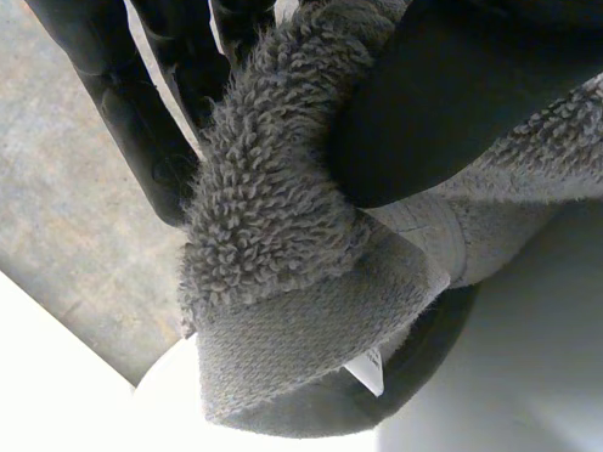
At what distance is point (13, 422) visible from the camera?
0.478 metres

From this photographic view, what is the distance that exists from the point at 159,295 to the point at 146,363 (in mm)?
105

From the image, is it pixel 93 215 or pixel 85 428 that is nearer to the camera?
pixel 85 428

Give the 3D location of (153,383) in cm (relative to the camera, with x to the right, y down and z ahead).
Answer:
(-19.7, 21.0, 64.3)

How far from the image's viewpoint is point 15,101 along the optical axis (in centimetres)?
60.2

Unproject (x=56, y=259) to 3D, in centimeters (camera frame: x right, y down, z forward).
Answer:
(-33.1, 4.5, 65.1)

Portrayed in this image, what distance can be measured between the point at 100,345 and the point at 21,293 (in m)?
0.127

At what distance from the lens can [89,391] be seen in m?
0.599

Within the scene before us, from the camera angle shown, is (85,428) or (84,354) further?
(84,354)

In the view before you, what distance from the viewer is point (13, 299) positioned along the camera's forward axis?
61.9 cm

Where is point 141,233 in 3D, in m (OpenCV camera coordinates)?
(-0.221, 0.011, 0.665)

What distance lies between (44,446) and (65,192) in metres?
0.311

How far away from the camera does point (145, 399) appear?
0.617m

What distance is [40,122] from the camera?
612 mm

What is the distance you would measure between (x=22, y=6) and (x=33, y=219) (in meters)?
0.265

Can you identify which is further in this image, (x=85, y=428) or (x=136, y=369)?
(x=136, y=369)

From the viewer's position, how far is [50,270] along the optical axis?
0.652 meters

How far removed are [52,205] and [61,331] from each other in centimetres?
16.9

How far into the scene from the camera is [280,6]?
63.9 centimetres

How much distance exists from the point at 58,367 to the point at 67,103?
33.1 centimetres

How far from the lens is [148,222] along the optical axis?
0.664 meters
